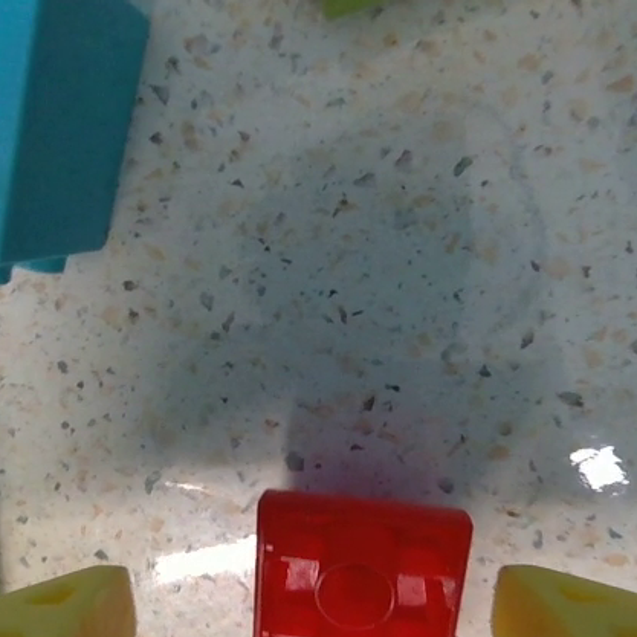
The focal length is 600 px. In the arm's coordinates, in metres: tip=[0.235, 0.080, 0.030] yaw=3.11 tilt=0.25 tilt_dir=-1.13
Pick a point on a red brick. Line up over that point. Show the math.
Red brick: pixel (362, 611)
Spot straight below the gripper: (313, 585)
Offset right in the picture ≈ 0.007 m
Offset up in the picture ≈ -0.004 m
Picture right, in the arm's axes = (cos(yaw), sin(yaw)) = (cos(3.11), sin(3.11)) = (-1.000, 0.032)
Picture up, in the arm's axes = (-sin(yaw), cos(yaw)) = (-0.032, -1.000)
Move = offset right * picture right + offset up * picture up = 0.007 * (-1.000, 0.032) + (-0.004) * (-0.032, -1.000) = (-0.007, 0.004) m
Target = tip + move = (0.235, 0.080) + (-0.007, 0.004) = (0.228, 0.084) m
Distance to move = sqrt((-0.007)^2 + 0.004^2) = 0.008 m
Already lined up (within 0.02 m)? 0.008 < 0.02, so yes
